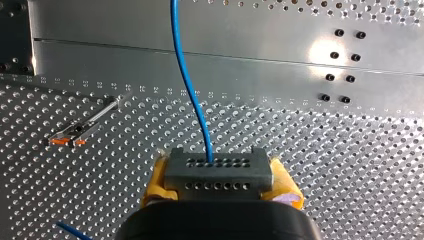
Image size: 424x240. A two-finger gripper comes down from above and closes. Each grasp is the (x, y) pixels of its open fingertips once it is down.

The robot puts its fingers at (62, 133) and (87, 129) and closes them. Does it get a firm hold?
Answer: No

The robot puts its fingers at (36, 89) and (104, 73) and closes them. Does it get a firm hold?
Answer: No

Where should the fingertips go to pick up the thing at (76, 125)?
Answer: [[49, 120], [98, 149]]

